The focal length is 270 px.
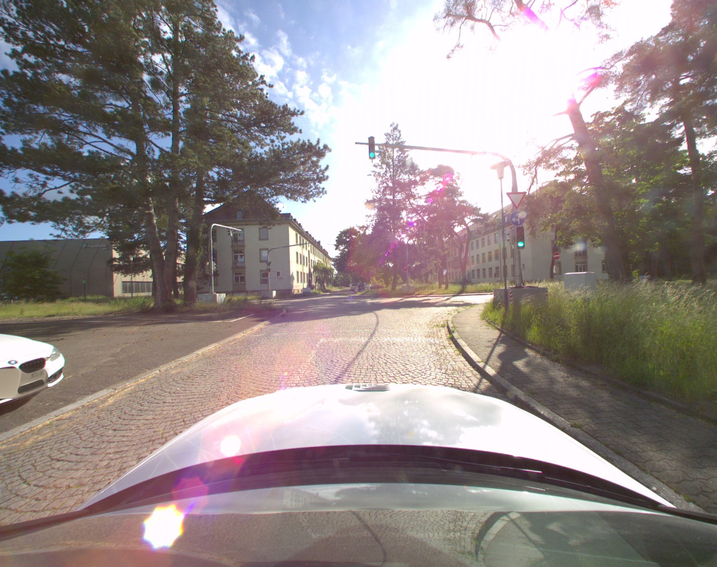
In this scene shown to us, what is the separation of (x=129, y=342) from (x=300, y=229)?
4393cm

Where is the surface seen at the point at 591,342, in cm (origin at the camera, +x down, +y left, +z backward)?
(98, -374, -440)

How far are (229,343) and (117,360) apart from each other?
2.55 metres

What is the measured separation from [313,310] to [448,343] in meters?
11.3

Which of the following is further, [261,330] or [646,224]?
[646,224]

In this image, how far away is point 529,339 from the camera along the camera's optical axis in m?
5.86

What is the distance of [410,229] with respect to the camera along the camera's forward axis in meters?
36.1

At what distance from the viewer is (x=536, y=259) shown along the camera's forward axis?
4433 cm

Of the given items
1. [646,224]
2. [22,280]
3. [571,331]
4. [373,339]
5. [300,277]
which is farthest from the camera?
[300,277]

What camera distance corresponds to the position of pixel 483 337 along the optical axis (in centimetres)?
699

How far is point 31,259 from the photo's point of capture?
30.8 meters

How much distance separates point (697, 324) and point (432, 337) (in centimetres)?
498

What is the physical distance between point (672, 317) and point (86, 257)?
62892 mm

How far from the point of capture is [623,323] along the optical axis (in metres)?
4.56

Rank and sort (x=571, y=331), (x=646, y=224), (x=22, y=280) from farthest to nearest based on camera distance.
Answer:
(x=22, y=280) → (x=646, y=224) → (x=571, y=331)

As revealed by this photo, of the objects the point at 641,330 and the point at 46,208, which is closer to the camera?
the point at 641,330

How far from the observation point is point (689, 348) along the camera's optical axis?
335 centimetres

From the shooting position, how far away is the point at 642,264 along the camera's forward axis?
77892 millimetres

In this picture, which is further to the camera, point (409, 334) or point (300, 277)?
point (300, 277)

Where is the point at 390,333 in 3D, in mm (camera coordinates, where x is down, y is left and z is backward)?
(1554, -811, -8195)

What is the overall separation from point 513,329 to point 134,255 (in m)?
46.2

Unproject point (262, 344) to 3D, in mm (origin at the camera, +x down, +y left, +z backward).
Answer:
(1658, 2712, -7178)

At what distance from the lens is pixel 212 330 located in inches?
382
